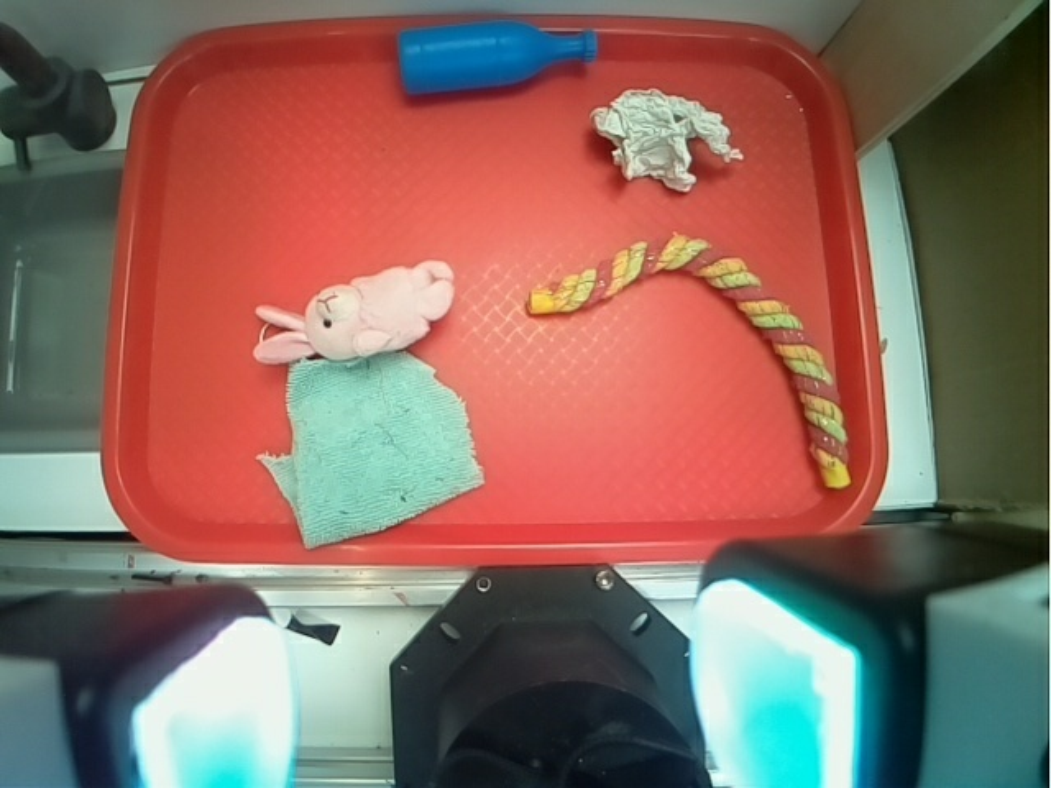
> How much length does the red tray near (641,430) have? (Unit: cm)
I make the red tray near (641,430) about 40.0 centimeters.
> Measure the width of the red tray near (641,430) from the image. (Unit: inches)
roughly 10.2 inches
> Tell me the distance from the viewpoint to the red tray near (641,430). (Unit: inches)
The depth is 11.1 inches.
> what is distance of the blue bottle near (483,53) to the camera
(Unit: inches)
That's 11.3 inches.
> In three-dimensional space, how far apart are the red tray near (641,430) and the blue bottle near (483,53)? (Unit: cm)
Around 22.2 centimeters, point to point.
